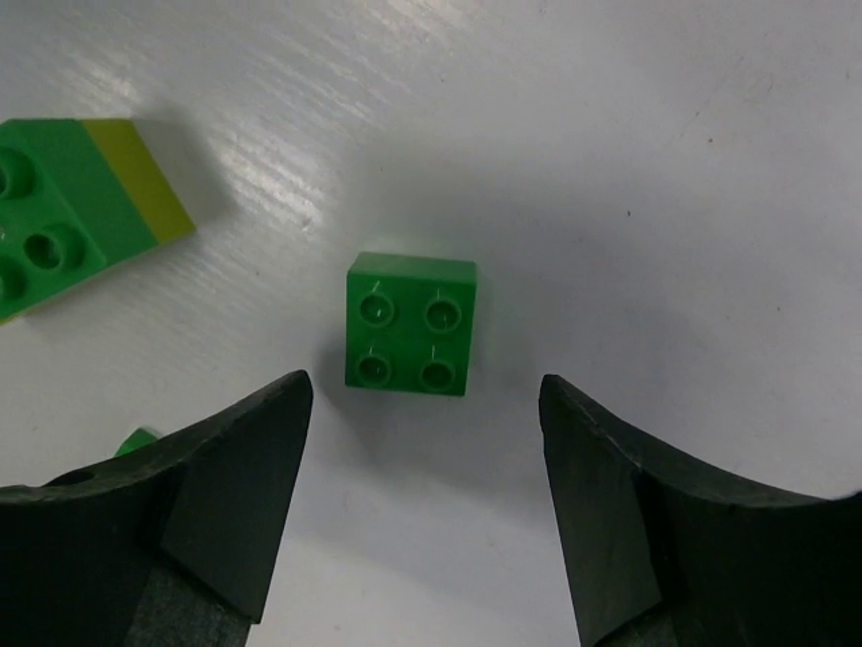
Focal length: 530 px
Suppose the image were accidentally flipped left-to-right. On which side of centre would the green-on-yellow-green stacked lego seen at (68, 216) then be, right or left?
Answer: Right.
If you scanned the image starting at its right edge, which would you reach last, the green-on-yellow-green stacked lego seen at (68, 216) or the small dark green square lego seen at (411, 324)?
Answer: The green-on-yellow-green stacked lego.
